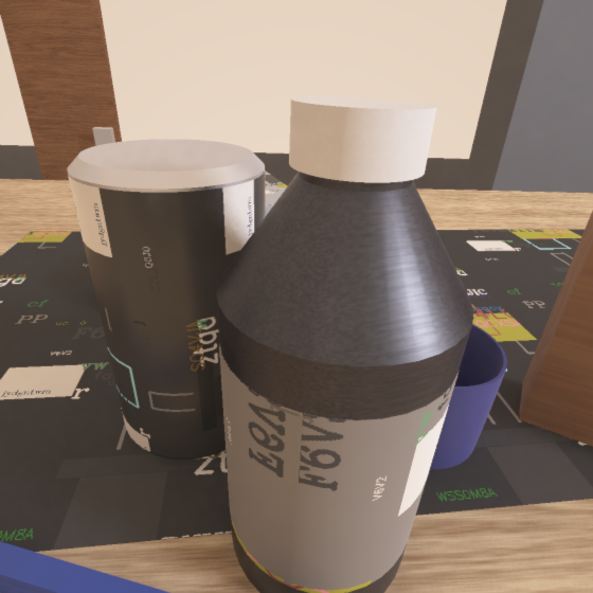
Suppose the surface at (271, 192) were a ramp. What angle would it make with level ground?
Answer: around 0 degrees
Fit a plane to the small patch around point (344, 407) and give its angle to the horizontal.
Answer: around 90 degrees
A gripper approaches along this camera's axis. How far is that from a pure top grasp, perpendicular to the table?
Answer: around 61 degrees
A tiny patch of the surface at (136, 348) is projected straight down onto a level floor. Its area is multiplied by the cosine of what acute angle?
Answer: around 90 degrees
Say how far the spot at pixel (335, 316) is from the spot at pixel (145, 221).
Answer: around 7 centimetres
